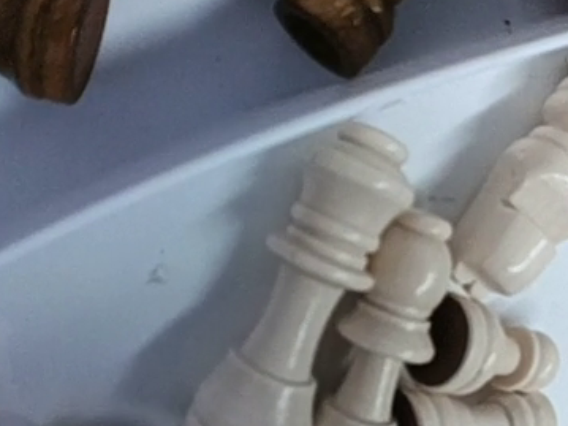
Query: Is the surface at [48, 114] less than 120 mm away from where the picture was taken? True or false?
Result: True.
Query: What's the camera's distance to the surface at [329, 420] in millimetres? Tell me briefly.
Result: Somewhere near 73 mm.
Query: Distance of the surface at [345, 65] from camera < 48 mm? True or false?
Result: False.
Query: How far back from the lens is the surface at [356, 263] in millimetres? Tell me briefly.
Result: The depth is 69 mm.
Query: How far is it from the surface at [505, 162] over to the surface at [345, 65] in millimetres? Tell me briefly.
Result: That's roughly 28 mm.
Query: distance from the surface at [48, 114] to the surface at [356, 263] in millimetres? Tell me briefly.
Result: It's about 45 mm.
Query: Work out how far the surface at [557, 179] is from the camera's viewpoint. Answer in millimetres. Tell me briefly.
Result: Looks like 72 mm.
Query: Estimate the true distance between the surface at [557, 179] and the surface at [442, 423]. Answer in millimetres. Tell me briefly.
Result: Straight line: 40 mm.
